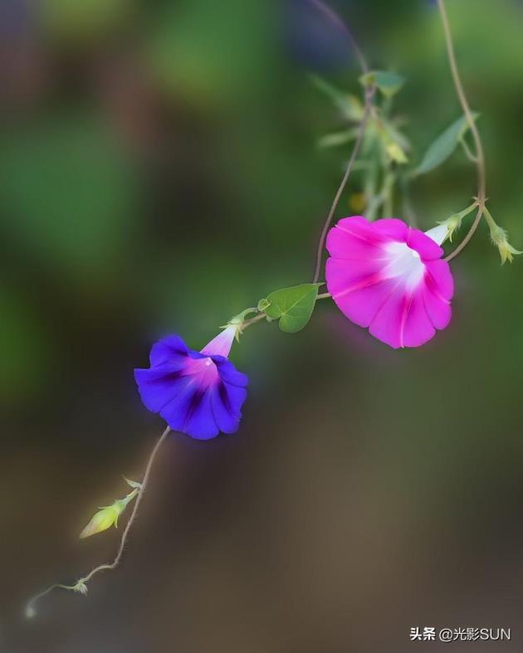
Query: In this image, which is closer: the green leaf at (444, 145) or the point at (94, 443)? Answer in JSON.
Result: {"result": "green leaf at (444, 145)"}
Query: Tell me how far into the scene the point at (87, 243) sits, measured from the camera. Give it in inches. Answer in JSON.
Result: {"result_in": 22.3}
Query: what's the real distance the point at (310, 155) to the green leaf at (444, 145)
Give it in inches. Answer in JSON.
Result: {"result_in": 4.7}
Query: Along the viewing direction, how far away is the point at (310, 155)? Give it in inches. Answer in JSON.
Result: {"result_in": 22.8}
Query: Need depth of the point at (321, 100) from the camera. Give it in inches. Answer in JSON.
Result: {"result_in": 22.7}
